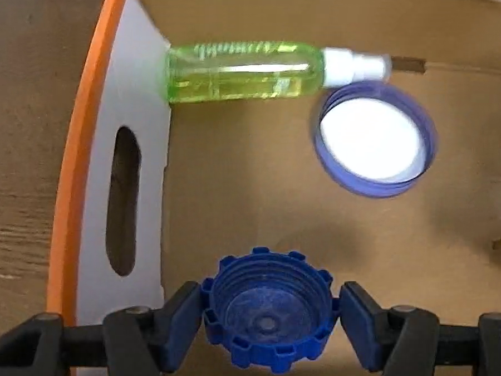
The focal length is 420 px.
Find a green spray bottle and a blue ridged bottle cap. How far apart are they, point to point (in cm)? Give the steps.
Green spray bottle: at (245, 73), depth ≈ 22.1 cm
Blue ridged bottle cap: at (268, 320), depth ≈ 15.0 cm
Offset across the image ≈ 11.3 cm
Depth offset = 22.1 − 15.0 = 7.1 cm
Total distance = √(offset across the image² + depth offset²) = √(11.3² + 7.1²) = 13.3 cm
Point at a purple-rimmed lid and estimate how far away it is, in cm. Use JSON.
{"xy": [373, 141], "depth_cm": 22.7}
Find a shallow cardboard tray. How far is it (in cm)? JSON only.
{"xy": [84, 130], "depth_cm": 14.7}
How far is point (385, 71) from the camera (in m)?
0.23
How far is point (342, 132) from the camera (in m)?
0.23
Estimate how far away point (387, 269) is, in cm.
20.4
